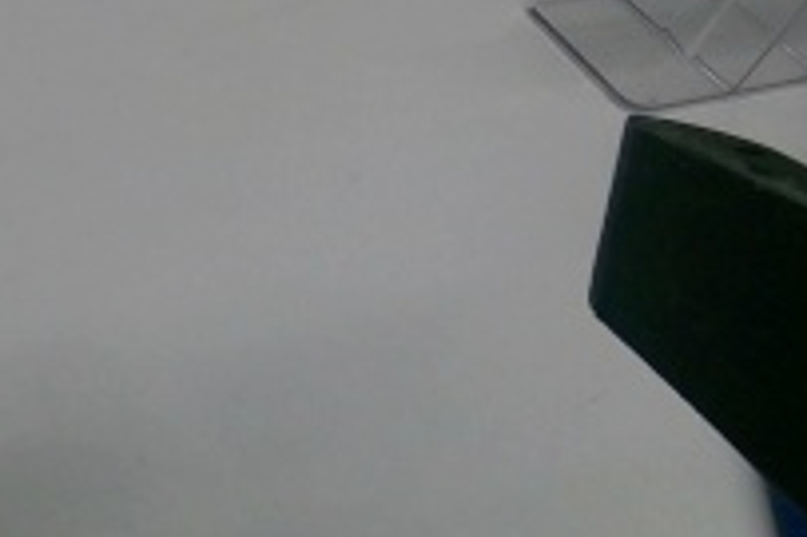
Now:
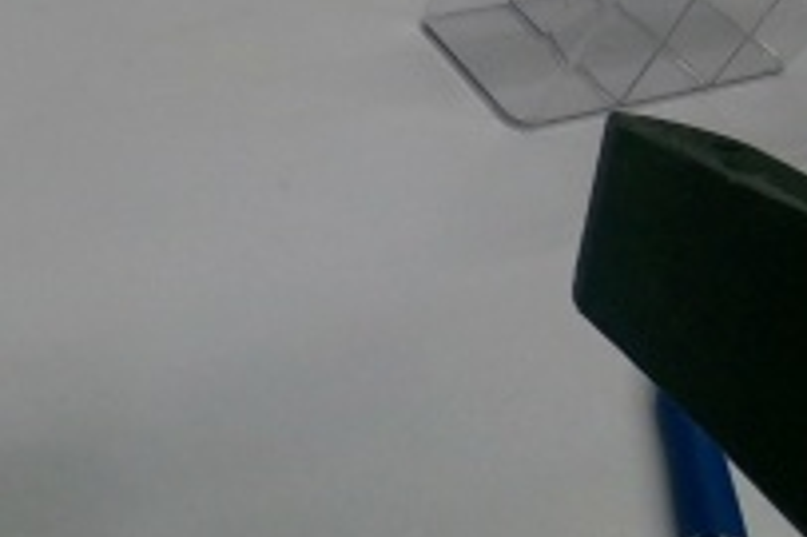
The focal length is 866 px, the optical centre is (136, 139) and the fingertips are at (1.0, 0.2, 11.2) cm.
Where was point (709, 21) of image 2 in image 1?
out of view
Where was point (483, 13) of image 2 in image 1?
[589, 0]
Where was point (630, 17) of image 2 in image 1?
[740, 7]
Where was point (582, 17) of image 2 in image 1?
[694, 6]
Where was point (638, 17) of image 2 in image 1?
[748, 8]
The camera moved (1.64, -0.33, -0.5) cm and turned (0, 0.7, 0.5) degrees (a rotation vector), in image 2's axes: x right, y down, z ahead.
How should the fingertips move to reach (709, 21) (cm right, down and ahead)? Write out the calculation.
In image 1: out of view, so can't triangulate
Depth ≈ 26.8 cm
Right of the camera ≈ 17.9 cm
Down from the camera ≈ -3.7 cm
Offset = (right, down, depth) − fingertips = (17.9, -3.7, 26.8) − (1.0, 0.2, 11.2) = (16.9, -3.9, 15.6) cm
Between the fingers? no
